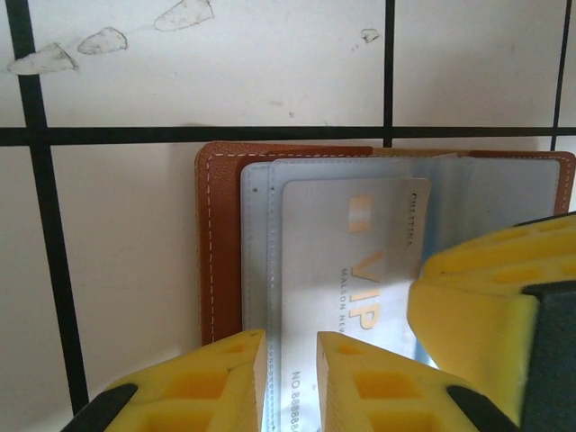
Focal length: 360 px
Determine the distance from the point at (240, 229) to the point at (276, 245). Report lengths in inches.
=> 0.4 in
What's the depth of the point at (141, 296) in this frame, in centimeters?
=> 9.4 cm
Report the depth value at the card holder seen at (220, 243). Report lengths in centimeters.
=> 9.3 cm
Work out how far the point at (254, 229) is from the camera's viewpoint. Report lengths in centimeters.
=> 9.4 cm
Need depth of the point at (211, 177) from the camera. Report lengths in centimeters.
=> 8.9 cm
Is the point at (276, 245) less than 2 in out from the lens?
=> no
